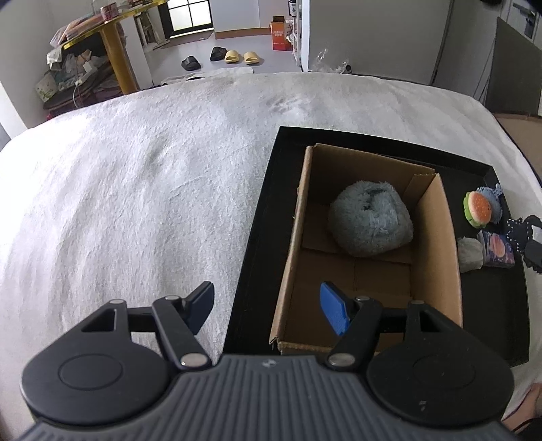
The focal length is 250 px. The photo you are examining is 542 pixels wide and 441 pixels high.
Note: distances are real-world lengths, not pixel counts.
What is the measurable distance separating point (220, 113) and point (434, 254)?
440 millimetres

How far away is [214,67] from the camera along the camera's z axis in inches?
60.41

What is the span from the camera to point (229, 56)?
1.523 meters

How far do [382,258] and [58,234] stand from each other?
496 mm

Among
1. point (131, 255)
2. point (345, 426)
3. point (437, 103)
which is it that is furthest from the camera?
point (437, 103)

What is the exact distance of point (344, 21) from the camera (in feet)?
3.285

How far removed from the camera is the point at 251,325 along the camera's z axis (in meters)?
0.234

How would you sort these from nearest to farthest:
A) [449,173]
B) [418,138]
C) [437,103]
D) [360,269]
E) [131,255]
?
1. [360,269]
2. [131,255]
3. [449,173]
4. [418,138]
5. [437,103]

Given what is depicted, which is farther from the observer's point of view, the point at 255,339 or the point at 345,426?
the point at 255,339

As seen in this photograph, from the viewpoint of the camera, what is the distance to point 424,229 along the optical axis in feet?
0.772

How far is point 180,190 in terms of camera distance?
353mm

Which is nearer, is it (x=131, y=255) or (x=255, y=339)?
(x=255, y=339)

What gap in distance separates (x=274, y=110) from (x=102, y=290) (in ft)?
1.418

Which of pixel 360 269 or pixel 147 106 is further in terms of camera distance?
pixel 147 106

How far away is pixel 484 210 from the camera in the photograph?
265 millimetres

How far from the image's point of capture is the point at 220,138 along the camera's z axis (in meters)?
0.414

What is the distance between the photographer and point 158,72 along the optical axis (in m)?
1.653

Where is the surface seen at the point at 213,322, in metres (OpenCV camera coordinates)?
(-0.058, 0.102, 0.248)

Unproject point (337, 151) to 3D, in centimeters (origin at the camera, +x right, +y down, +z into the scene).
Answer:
(6.9, -7.3, 23.6)

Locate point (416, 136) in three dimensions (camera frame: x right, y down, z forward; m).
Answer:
(0.284, -0.171, 0.403)

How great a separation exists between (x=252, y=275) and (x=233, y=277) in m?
0.024

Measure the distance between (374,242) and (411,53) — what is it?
5.279 feet

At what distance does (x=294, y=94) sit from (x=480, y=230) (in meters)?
0.444
